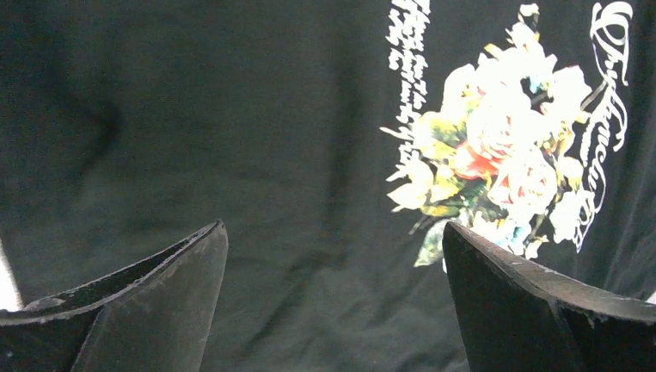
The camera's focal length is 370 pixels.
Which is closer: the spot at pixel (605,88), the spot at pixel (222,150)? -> the spot at pixel (222,150)
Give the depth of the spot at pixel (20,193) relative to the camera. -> about 0.160 m
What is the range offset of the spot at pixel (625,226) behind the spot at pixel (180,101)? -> about 0.239 m
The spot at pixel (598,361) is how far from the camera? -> about 0.059 m
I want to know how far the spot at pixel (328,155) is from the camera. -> about 0.223 m
